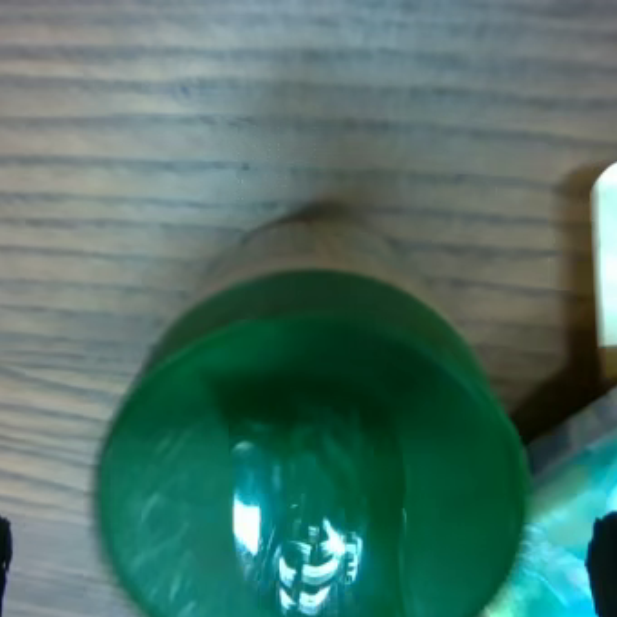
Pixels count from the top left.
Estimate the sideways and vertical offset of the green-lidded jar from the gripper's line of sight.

right: 1 mm / up: 15 mm

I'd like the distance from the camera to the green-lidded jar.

86 mm

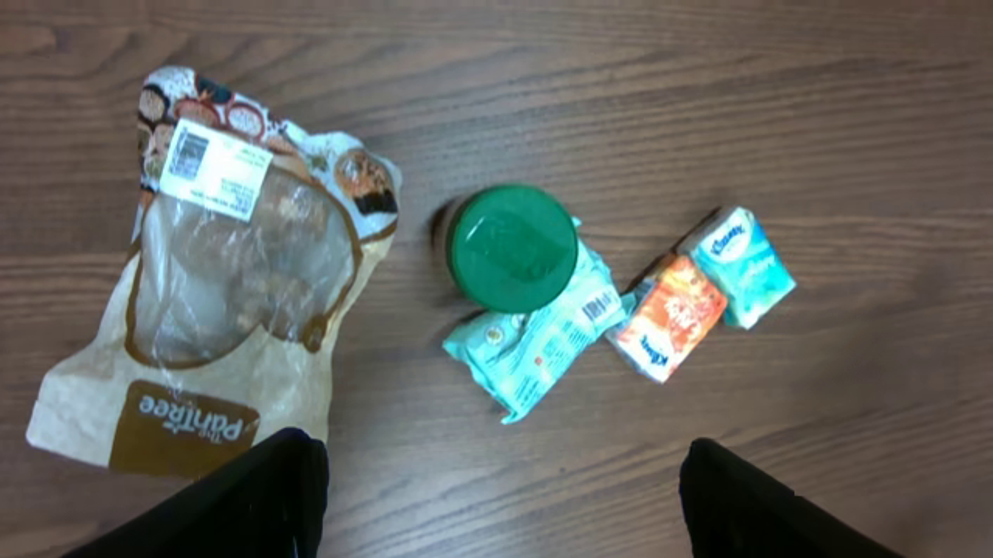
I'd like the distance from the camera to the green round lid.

250 mm

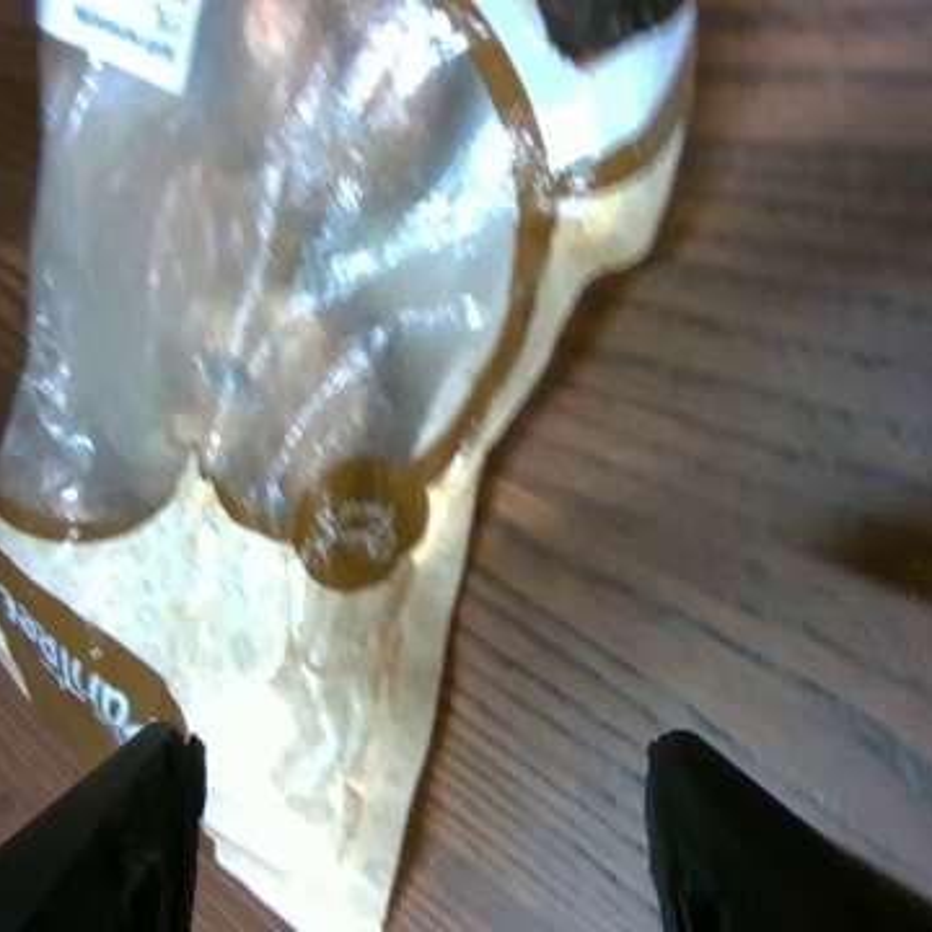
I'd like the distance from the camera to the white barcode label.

137 mm

